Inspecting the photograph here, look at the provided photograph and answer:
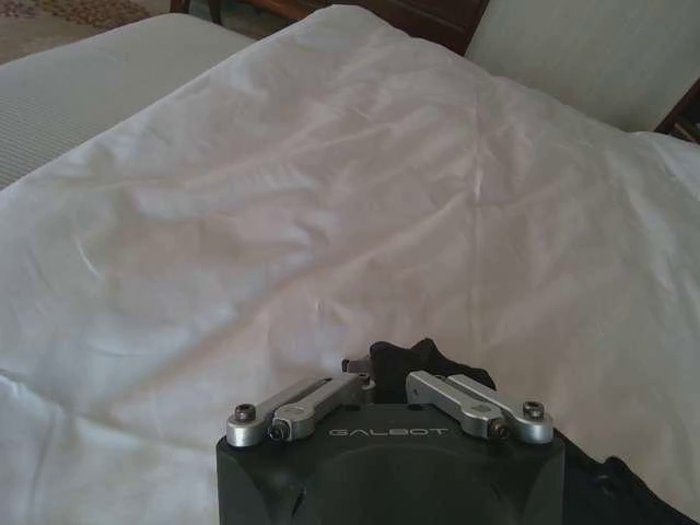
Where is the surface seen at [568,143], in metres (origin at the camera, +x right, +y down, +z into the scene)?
(0.521, -0.299, 1.033)

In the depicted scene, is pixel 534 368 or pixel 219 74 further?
pixel 219 74

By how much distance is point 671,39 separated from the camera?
2810 mm

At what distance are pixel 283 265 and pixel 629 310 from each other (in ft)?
1.581

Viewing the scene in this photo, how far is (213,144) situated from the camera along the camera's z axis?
53.7cm

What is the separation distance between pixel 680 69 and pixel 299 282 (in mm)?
3625

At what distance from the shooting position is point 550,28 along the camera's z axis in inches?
114.12

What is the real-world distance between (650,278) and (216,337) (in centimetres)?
67.3

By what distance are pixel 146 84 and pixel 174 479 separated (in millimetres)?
951

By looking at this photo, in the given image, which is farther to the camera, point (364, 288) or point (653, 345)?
point (653, 345)

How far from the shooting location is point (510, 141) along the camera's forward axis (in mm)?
928

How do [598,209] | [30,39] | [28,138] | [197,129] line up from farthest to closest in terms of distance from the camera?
[30,39]
[598,209]
[28,138]
[197,129]

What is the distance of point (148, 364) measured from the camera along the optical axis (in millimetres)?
314

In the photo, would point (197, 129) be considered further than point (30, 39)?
No

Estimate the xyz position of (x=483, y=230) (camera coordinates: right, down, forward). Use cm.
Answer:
(18.7, -5.4, 61.0)

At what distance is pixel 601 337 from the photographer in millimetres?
525

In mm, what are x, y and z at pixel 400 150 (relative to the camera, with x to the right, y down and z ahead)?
(81, -196, 716)

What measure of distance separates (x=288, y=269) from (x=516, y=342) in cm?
25.7

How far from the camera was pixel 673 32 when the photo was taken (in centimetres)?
278.7

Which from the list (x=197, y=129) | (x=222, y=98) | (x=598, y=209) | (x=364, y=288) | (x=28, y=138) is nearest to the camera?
(x=364, y=288)

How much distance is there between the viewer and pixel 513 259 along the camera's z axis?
0.584 metres

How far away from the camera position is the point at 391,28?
125.4cm

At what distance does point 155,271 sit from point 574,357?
0.444m
